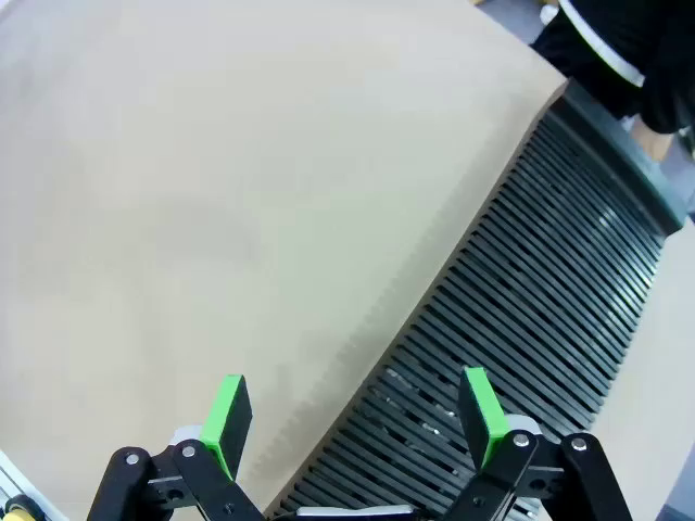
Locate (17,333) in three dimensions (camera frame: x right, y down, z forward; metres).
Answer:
(-0.243, 0.048, 0.212)

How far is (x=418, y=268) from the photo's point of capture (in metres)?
0.258

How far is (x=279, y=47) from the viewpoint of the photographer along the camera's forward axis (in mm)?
275

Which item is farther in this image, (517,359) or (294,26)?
(294,26)

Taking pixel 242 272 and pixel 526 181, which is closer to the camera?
pixel 242 272

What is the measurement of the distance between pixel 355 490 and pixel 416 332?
108mm

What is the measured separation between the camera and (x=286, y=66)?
272 millimetres

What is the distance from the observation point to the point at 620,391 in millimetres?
261

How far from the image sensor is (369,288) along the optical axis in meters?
0.252

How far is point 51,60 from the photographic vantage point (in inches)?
9.71

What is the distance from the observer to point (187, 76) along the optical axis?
10.26 inches

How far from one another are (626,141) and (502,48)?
14.3cm

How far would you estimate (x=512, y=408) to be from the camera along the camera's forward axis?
0.779 ft

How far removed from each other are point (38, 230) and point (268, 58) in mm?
221

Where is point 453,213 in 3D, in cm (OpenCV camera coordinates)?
(7.4, -4.0, 26.9)

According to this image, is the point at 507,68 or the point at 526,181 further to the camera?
the point at 507,68

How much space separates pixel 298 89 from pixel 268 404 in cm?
22.2

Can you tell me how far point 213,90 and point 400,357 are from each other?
0.762 ft

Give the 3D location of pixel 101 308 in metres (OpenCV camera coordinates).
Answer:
(-0.165, 0.027, 0.226)

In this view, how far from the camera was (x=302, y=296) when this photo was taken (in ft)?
0.806

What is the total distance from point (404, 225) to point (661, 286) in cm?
26.7
